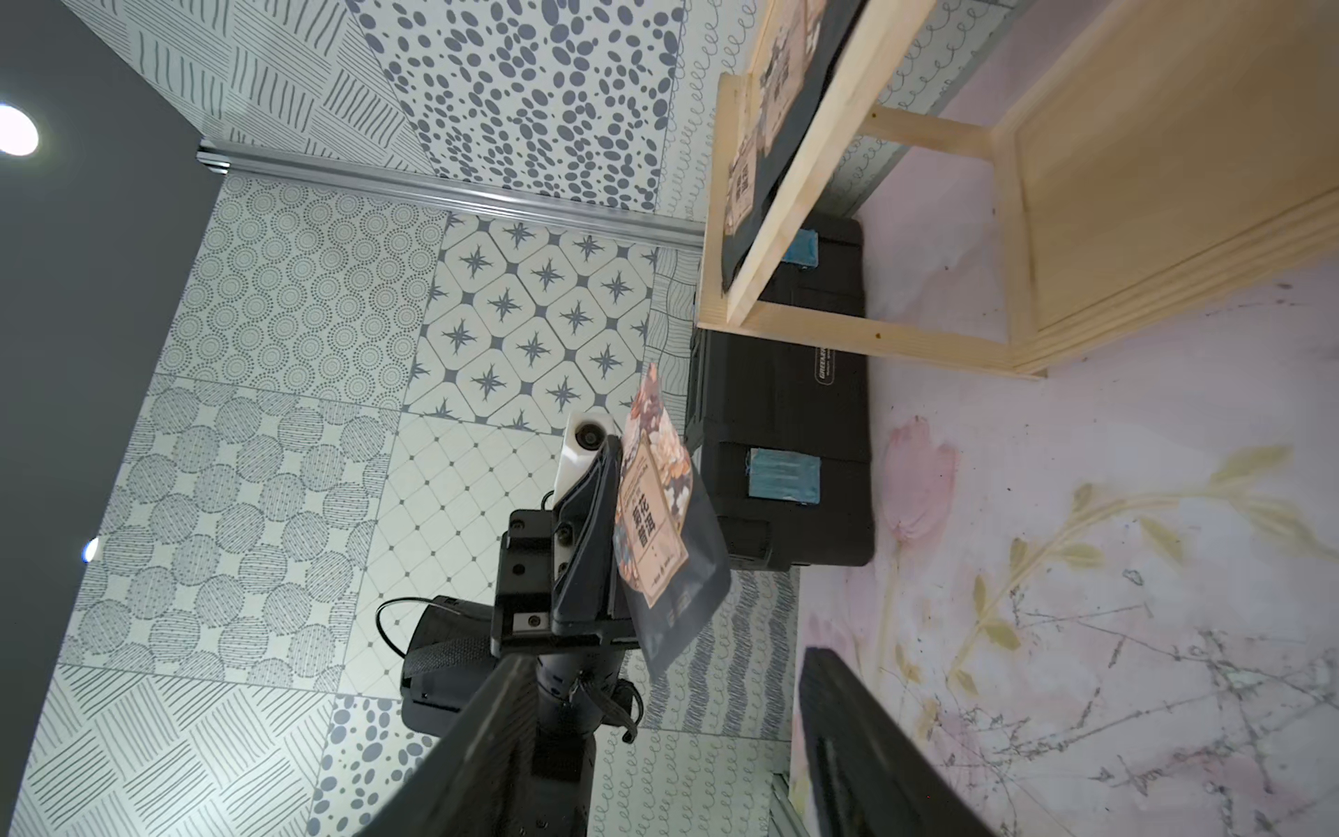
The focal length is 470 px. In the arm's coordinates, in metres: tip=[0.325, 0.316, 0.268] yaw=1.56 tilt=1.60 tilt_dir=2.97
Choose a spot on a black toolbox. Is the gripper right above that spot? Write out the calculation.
Black toolbox: at (783, 396)
Where the gripper would land: right of the image
Error right in the image: about -0.030 m
Error up in the image: about 0.399 m
Image right, in the arm's axes = (cos(yaw), sin(yaw)) = (cos(1.56), sin(1.56)) = (0.011, 1.000)
Image up, in the arm's axes = (-sin(yaw), cos(yaw)) = (-1.000, 0.011)
Move = error right * image right + error up * image up = -0.030 * (0.011, 1.000) + 0.399 * (-1.000, 0.011) = (-0.399, -0.026) m
Target = tip + move = (0.325, 0.316) + (-0.399, -0.026) = (-0.074, 0.290) m
Length of the move = sqrt((-0.399)^2 + (-0.026)^2) = 0.400 m
Lined up (within 0.02 m)? 0.400 >= 0.02, so no
